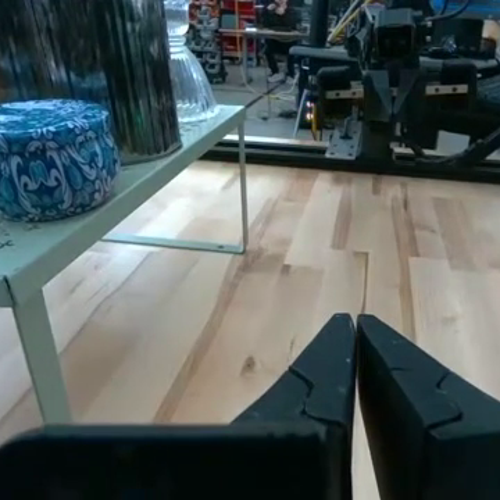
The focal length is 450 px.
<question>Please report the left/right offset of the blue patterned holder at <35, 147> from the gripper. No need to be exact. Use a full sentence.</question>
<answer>The lateral move that lines the hand up with the blue patterned holder at <35, 147> is 13cm to the left.</answer>
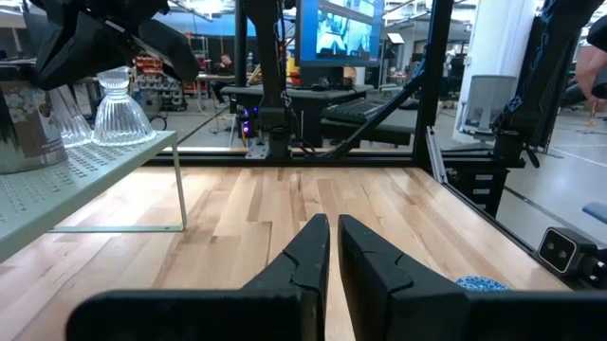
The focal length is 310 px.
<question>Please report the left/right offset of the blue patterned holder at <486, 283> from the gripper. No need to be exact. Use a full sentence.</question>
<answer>The lateral move that lines the hand up with the blue patterned holder at <486, 283> is 17cm to the right.</answer>
